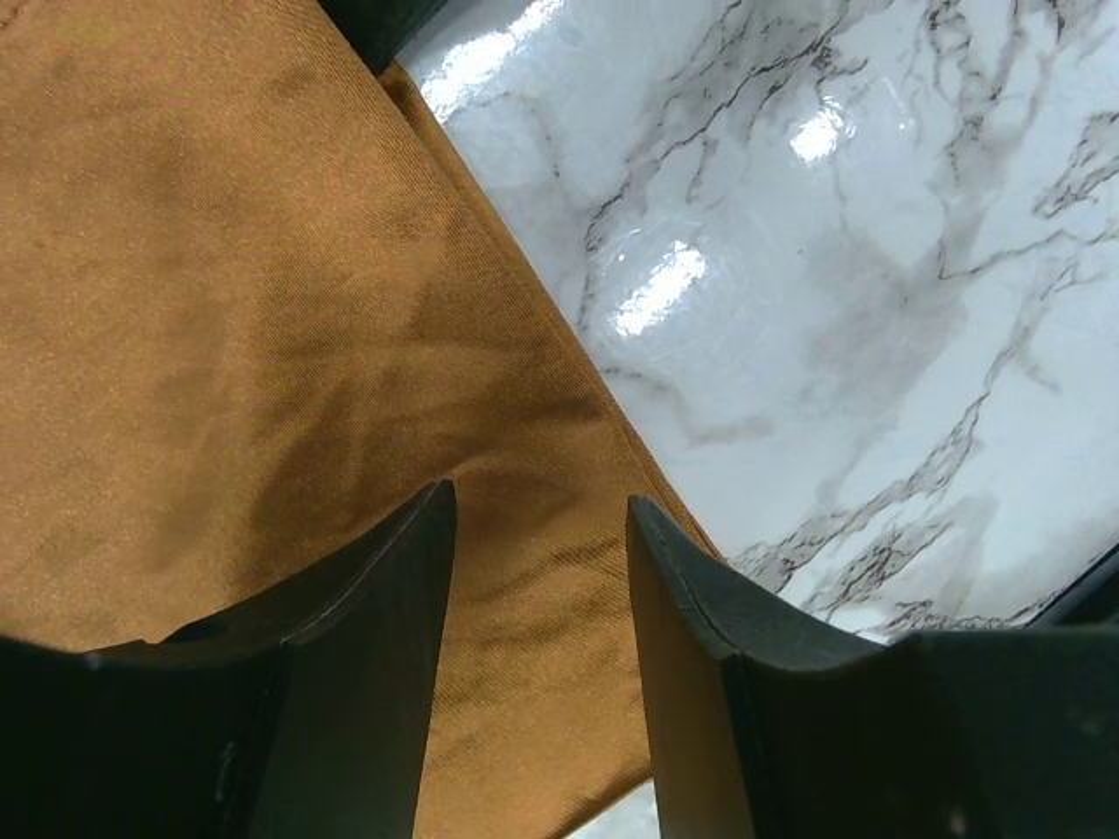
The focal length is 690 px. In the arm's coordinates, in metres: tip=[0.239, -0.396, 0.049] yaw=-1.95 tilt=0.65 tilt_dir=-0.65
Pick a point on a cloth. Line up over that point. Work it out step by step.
Cloth: at (277, 322)
Going straight down, the gripper lands at: (517, 472)
Offset right in the picture ≈ -0.055 m
Offset up in the picture ≈ 0.041 m
Picture right, in the arm's axes = (cos(yaw), sin(yaw)) = (cos(-1.95), sin(-1.95)) = (-0.370, -0.929)
Picture up, in the arm's axes = (-sin(yaw), cos(yaw)) = (0.929, -0.370)
Move = offset right × picture right + offset up × picture up = -0.055 × (-0.370, -0.929) + 0.041 × (0.929, -0.370) = (0.058, 0.036) m
Target = tip + move = (0.239, -0.396) + (0.058, 0.036) = (0.297, -0.360) m
Distance to move = √(0.058² + 0.036²) = 0.068 m
Already lined up (within 0.02 m)? 0.068 ≥ 0.02, so no
